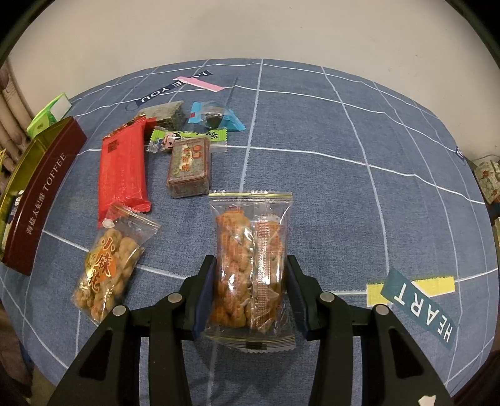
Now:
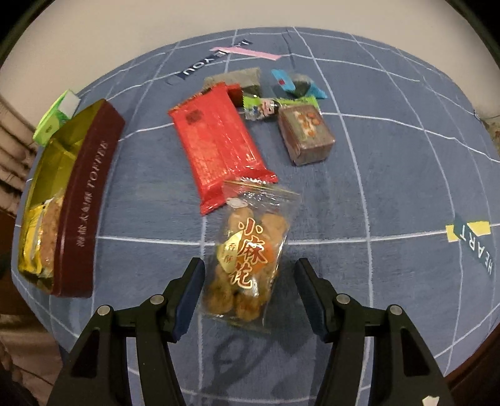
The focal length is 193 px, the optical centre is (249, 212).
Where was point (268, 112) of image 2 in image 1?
[169, 145]
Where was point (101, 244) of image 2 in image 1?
[43, 236]
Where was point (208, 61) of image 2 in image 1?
[164, 90]
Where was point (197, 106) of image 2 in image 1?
[118, 136]
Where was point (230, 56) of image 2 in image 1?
[183, 86]
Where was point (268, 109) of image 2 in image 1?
[169, 142]
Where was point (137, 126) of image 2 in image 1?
[90, 145]
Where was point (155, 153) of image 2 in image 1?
[90, 172]
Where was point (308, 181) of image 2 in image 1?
[179, 215]
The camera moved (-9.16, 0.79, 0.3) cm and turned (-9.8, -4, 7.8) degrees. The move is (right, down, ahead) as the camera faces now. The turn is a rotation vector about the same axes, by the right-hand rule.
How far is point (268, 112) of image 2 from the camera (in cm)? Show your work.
In image 1: (169, 145)
Lens distortion: too large to triangulate
Depth ≈ 15.4 cm
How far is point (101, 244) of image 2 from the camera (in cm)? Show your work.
In image 1: (43, 236)
Lens distortion: too large to triangulate
Depth ≈ 15.1 cm
